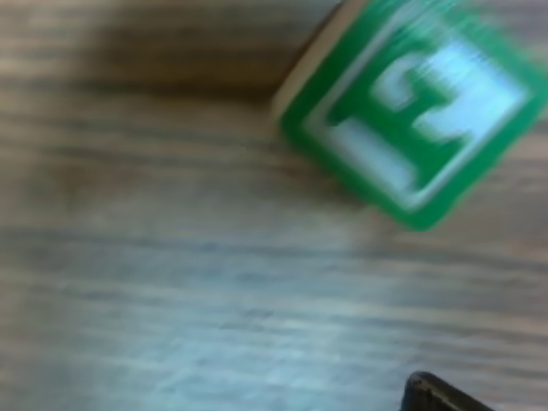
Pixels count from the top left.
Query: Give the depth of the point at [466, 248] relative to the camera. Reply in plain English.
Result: Roughly 4.9 inches.
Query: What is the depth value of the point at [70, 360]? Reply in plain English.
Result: Around 5.3 inches.
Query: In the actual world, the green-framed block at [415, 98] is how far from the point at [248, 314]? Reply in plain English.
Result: Estimated: 2.6 inches.
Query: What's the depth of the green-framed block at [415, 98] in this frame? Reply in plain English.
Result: Close to 3.3 inches.
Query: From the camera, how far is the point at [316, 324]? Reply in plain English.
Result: It's roughly 5.1 inches from the lens.
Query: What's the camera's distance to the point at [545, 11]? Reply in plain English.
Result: The point at [545, 11] sits about 4.4 inches away.
